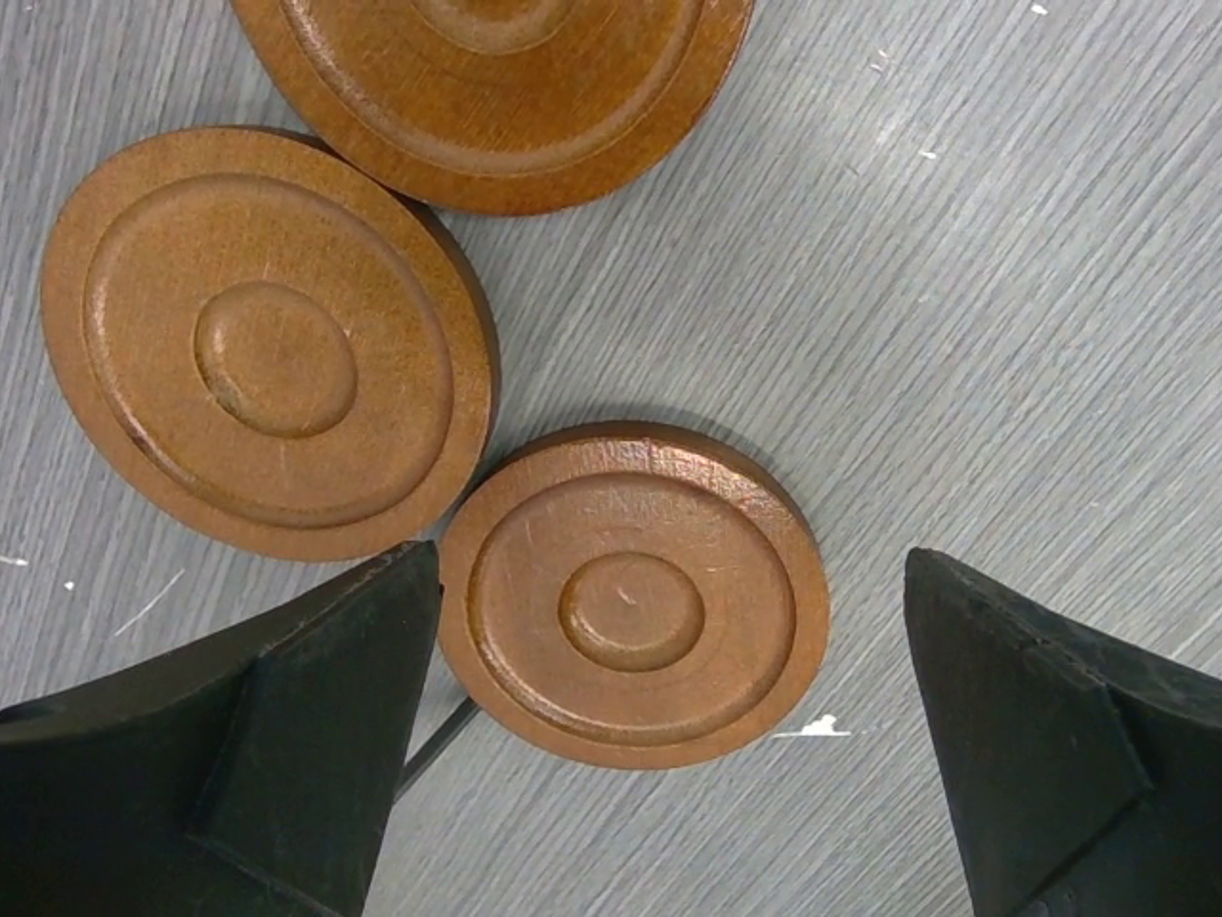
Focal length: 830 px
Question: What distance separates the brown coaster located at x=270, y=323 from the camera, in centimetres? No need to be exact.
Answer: Somewhere near 20 cm.

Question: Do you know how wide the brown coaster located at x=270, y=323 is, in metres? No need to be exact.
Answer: About 0.11 m, judging by the image.

